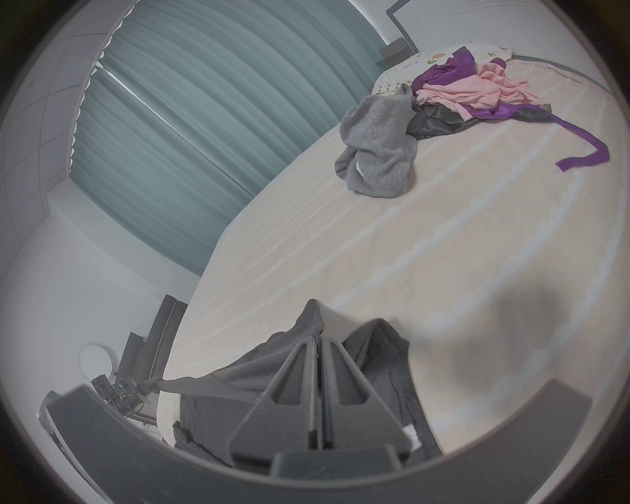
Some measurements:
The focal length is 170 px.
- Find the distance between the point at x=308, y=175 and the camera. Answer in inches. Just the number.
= 23.7
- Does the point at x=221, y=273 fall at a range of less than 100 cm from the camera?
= Yes.
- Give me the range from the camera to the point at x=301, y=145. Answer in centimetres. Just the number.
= 125.1
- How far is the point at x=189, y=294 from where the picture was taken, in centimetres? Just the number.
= 205.5
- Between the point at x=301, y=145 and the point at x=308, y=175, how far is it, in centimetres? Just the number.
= 87.9
